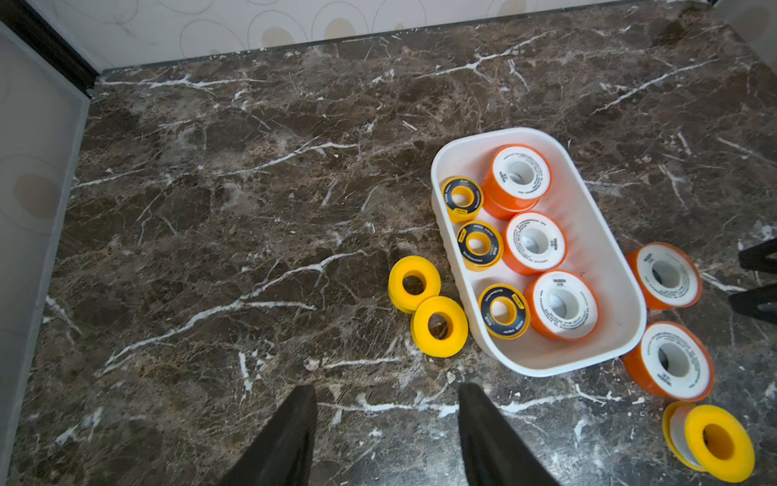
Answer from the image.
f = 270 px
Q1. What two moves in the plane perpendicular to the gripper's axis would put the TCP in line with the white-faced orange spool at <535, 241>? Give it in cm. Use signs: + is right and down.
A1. 18.4, 6.2

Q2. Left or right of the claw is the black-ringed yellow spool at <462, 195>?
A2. right

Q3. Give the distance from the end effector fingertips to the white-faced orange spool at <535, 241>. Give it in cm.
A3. 30.5

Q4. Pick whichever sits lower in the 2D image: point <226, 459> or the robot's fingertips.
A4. point <226, 459>

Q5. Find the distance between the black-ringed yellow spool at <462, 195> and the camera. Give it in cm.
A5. 36.3

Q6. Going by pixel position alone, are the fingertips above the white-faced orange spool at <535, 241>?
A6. no

